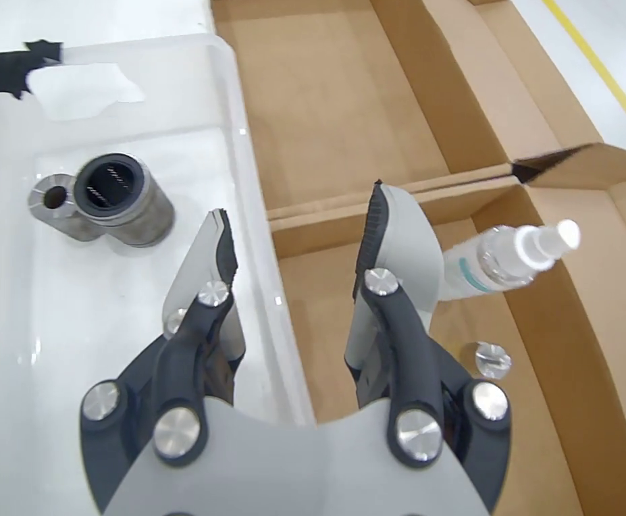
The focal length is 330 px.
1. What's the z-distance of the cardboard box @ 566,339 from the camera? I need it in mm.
Approximately 250 millimeters.
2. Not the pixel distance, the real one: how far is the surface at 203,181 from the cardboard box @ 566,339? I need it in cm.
Just about 32.9 centimeters.
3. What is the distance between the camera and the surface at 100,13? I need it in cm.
32.3 centimeters.
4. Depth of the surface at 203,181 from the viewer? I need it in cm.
It's roughly 29.0 centimeters from the lens.
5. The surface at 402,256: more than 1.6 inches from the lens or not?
Yes.
